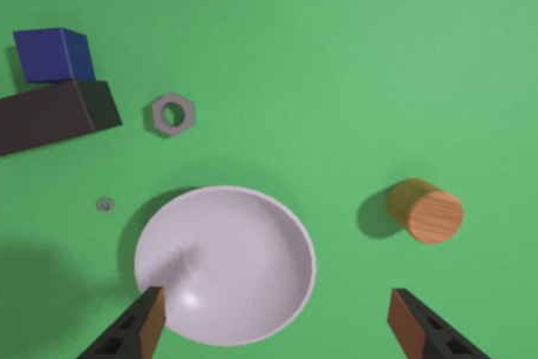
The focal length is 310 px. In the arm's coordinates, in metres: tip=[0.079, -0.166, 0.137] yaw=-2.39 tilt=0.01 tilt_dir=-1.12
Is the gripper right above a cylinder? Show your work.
Cylinder: at (424, 210)
Where the gripper would land: (267, 203)
Offset right in the image ≈ 0.105 m
Offset up in the image ≈ 0.002 m
Image right, in the arm's axes = (cos(yaw), sin(yaw)) = (cos(-2.39), sin(-2.39)) = (-0.731, -0.683)
Image up, in the arm's axes = (-sin(yaw), cos(yaw)) = (0.683, -0.731)
Move = offset right · image right + offset up · image up = 0.105 · (-0.731, -0.683) + 0.002 · (0.683, -0.731) = (-0.075, -0.073) m
Target = tip + move = (0.079, -0.166) + (-0.075, -0.073) = (0.004, -0.239) m
Length of the move = √((-0.075)² + (-0.073)²) = 0.105 m
Lined up (within 0.02 m)? 0.105 ≥ 0.02, so no
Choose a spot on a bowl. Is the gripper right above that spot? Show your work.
Bowl: at (226, 264)
Where the gripper would land: (267, 203)
Offset right in the image ≈ -0.031 m
Offset up in the image ≈ -0.059 m
Image right, in the arm's axes = (cos(yaw), sin(yaw)) = (cos(-2.39), sin(-2.39)) = (-0.731, -0.683)
Image up, in the arm's axes = (-sin(yaw), cos(yaw)) = (0.683, -0.731)
Move = offset right · image right + offset up · image up = -0.031 · (-0.731, -0.683) + (-0.059) · (0.683, -0.731) = (-0.018, 0.064) m
Target = tip + move = (0.079, -0.166) + (-0.018, 0.064) = (0.061, -0.102) m
Length of the move = √((-0.018)² + 0.064²) = 0.066 m
Lined up (within 0.02 m)? 0.066 ≥ 0.02, so no
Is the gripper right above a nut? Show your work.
Nut: at (162, 116)
Where the gripper would land: (267, 203)
Offset right in the image ≈ -0.073 m
Offset up in the image ≈ 0.057 m
Image right, in the arm's axes = (cos(yaw), sin(yaw)) = (cos(-2.39), sin(-2.39)) = (-0.731, -0.683)
Image up, in the arm's axes = (-sin(yaw), cos(yaw)) = (0.683, -0.731)
Move = offset right · image right + offset up · image up = -0.073 · (-0.731, -0.683) + 0.057 · (0.683, -0.731) = (0.092, 0.008) m
Target = tip + move = (0.079, -0.166) + (0.092, 0.008) = (0.171, -0.158) m
Length of the move = √(0.092² + 0.008²) = 0.092 m
Lined up (within 0.02 m)? 0.092 ≥ 0.02, so no
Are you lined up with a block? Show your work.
Block: at (26, 121)
Where the gripper would land: (267, 203)
Offset right in the image ≈ -0.141 m
Offset up in the image ≈ 0.055 m
Image right, in the arm's axes = (cos(yaw), sin(yaw)) = (cos(-2.39), sin(-2.39)) = (-0.731, -0.683)
Image up, in the arm's axes = (-sin(yaw), cos(yaw)) = (0.683, -0.731)
Move = offset right · image right + offset up · image up = -0.141 · (-0.731, -0.683) + 0.055 · (0.683, -0.731) = (0.141, 0.056) m
Target = tip + move = (0.079, -0.166) + (0.141, 0.056) = (0.220, -0.110) m
Length of the move = √(0.141² + 0.056²) = 0.152 m
Lined up (within 0.02 m)? 0.152 ≥ 0.02, so no
